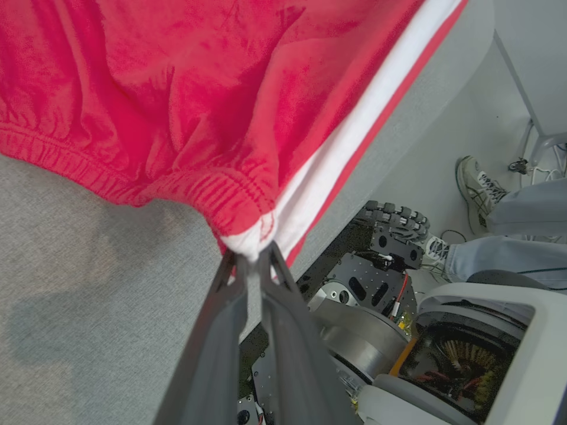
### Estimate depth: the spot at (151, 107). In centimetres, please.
Around 17.7 centimetres

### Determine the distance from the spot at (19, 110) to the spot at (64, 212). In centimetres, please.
Around 6.4 centimetres

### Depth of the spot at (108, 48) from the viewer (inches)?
Around 6.5 inches

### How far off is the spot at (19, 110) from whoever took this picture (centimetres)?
Around 14.8 centimetres

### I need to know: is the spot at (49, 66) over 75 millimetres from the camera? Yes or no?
Yes

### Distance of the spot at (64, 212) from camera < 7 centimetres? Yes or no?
No

